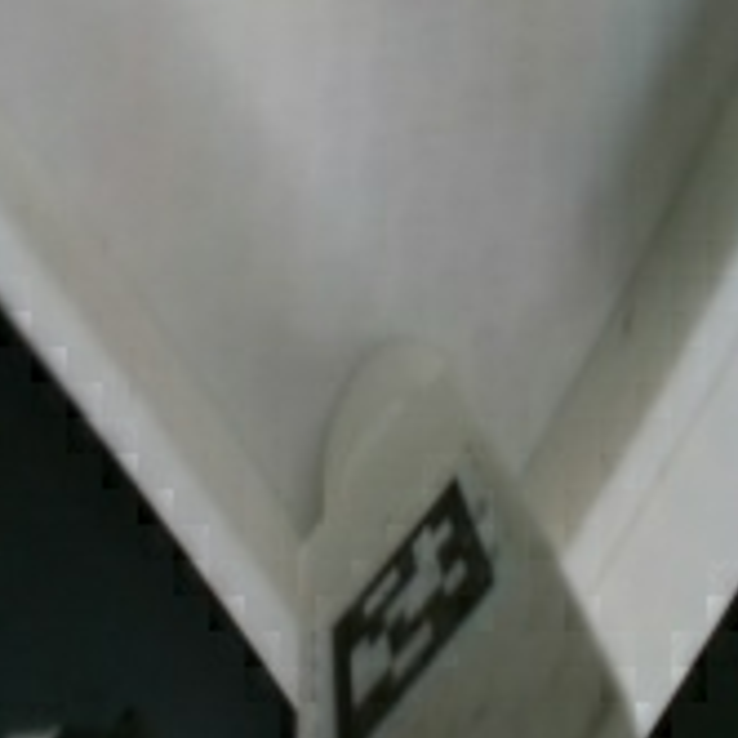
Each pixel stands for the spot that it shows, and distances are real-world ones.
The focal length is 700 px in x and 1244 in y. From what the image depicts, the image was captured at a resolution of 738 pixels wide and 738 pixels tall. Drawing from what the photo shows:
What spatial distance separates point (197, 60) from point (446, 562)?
77mm

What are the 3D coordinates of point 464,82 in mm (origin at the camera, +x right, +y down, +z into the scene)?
(18, -31, 136)

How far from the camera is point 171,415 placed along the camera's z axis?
0.120 m

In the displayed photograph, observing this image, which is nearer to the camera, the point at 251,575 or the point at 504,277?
the point at 251,575

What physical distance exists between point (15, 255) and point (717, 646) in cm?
14.8

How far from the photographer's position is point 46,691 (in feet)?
0.477

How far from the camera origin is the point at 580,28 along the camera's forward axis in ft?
0.446

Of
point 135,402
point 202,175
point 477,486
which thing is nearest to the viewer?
point 477,486

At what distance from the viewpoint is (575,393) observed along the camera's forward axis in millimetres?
143

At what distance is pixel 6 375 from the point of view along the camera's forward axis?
5.37 inches

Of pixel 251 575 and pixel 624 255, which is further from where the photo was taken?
pixel 624 255

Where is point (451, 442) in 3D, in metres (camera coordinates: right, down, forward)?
(0.012, 0.006, 0.101)

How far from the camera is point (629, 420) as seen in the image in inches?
4.86

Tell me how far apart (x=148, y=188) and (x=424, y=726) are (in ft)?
0.291

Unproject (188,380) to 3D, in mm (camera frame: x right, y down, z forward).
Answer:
(-35, 1, 137)

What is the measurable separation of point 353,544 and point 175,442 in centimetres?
3.3

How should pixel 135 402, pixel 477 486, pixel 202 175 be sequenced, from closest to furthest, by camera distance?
pixel 477 486 < pixel 135 402 < pixel 202 175

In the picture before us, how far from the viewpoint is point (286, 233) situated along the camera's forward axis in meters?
0.136

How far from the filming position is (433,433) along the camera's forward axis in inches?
4.21

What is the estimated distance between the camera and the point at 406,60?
13.4 centimetres

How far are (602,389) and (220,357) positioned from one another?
7.4 cm

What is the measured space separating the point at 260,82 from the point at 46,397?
0.053 m

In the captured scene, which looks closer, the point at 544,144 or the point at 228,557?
the point at 228,557
